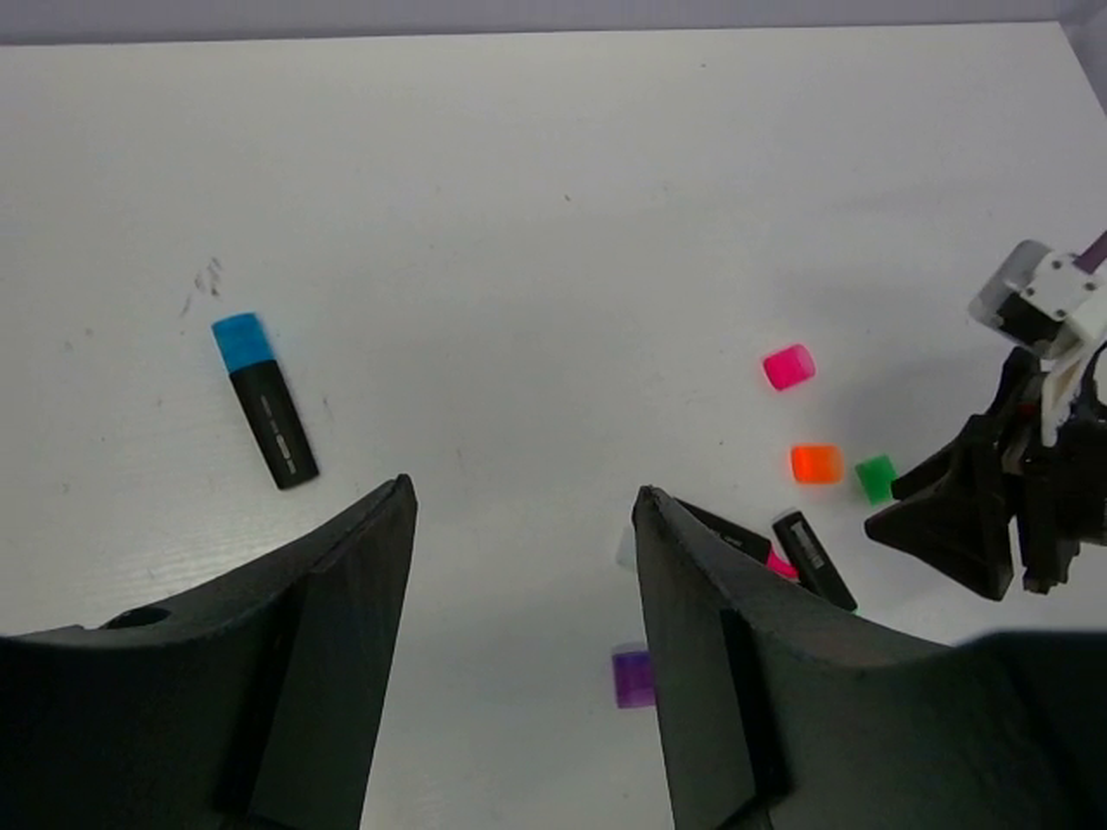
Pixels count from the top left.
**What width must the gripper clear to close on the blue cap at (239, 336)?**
It measures about 25 mm.

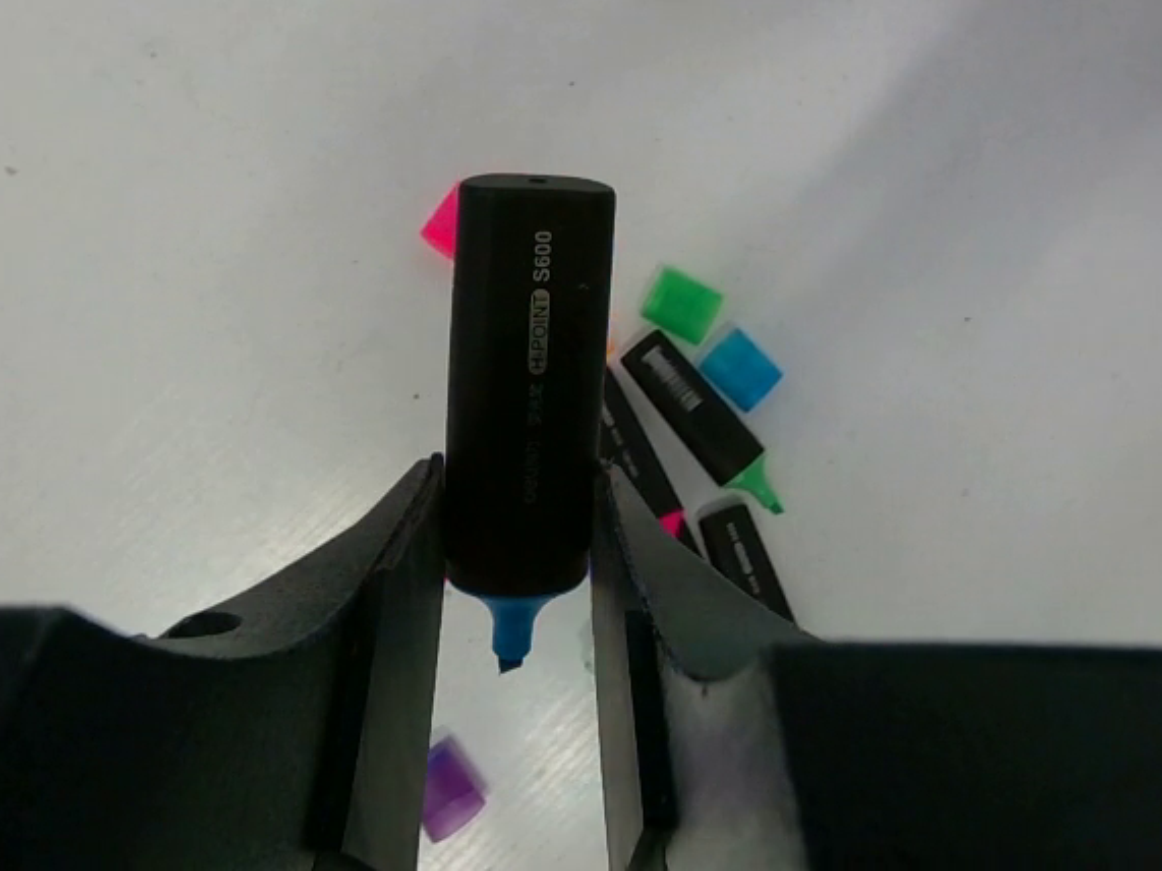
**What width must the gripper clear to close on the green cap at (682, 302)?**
It measures about 33 mm.

